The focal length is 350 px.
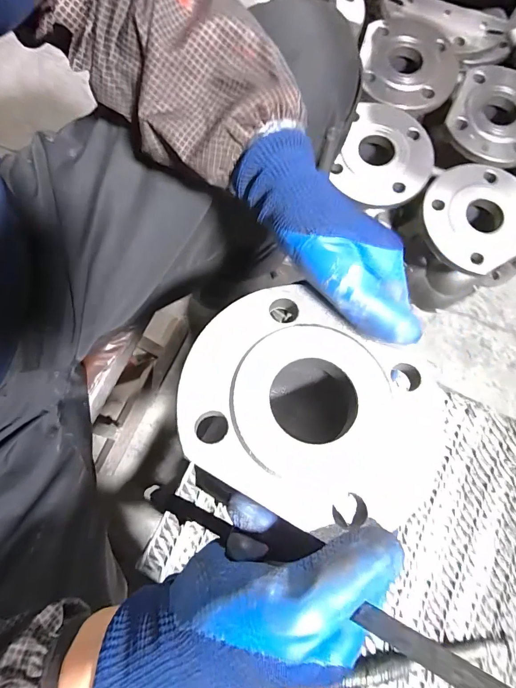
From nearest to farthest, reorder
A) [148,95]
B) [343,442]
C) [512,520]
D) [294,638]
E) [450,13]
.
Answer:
[294,638]
[343,442]
[148,95]
[512,520]
[450,13]

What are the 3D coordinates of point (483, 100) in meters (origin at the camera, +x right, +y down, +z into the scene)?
(0.330, -0.356, 0.518)

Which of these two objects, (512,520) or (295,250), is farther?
(512,520)

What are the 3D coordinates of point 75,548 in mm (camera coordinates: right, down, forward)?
(-158, 177, 306)

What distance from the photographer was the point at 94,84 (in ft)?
0.801

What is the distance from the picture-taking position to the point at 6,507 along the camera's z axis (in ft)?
0.993

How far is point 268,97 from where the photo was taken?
0.207 meters

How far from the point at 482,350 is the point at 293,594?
2.372 ft

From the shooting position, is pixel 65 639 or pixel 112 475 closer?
pixel 65 639

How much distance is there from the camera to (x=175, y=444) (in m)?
0.673

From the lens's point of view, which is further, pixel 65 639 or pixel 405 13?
pixel 405 13

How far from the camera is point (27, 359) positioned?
12.03 inches

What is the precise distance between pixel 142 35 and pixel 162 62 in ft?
0.067

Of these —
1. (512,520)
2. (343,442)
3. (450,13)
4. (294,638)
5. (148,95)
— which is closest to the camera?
(294,638)

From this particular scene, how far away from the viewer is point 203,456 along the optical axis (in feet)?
0.645

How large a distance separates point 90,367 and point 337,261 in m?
0.369

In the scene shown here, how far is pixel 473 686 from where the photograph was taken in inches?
5.25

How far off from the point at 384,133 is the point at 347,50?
0.257 metres

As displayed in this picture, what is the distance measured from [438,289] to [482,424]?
0.208 meters

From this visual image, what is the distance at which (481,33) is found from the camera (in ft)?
1.816

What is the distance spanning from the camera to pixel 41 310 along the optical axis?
30.7 centimetres

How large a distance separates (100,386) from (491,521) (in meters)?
0.549

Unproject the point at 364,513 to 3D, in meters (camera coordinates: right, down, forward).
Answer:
(0.058, 0.092, 0.193)
